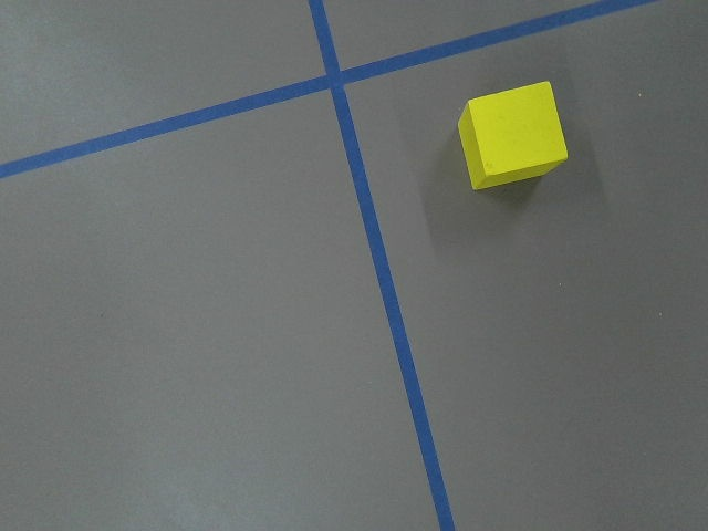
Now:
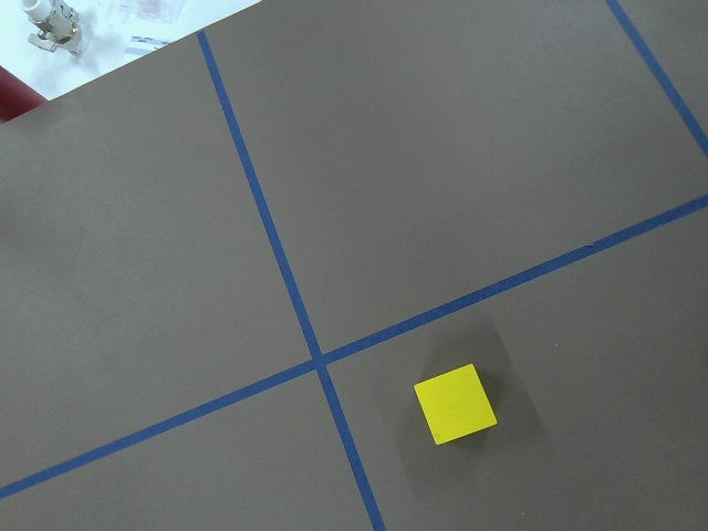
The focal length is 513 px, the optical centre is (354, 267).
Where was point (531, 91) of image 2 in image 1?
out of view
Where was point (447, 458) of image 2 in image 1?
[480, 211]
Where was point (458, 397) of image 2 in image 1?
[524, 120]
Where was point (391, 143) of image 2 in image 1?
out of view
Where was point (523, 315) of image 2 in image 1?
[605, 53]
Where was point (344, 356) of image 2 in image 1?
[369, 76]
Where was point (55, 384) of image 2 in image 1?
out of view
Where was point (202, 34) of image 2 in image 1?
out of view
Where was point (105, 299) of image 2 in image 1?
out of view
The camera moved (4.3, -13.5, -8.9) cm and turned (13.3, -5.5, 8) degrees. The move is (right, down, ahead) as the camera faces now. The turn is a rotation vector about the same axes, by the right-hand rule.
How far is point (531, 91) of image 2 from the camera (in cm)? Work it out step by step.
Same point in image 1: out of view, so can't triangulate
Estimated depth ~ 50.3 cm
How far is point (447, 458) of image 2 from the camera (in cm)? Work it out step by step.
Same point in image 1: (480, 211)
Lens distortion: small
With the camera's turn undone = (480, 211) rotated by (-13.3, 5.5, -8) degrees = (532, 309)
Parallax in y = 309 - 458 = -149 px
Pixels from centre = 309 - 267 = 42 px
Depth = (focal length * move down - pixels from centre * move ahead) / parallax = (513 * (-13.5) - 42 * (-8.9)) / (-149) = (-6925.5 - (-373.8)) / (-149) = -6551.7 / (-149) = 44.0 cm
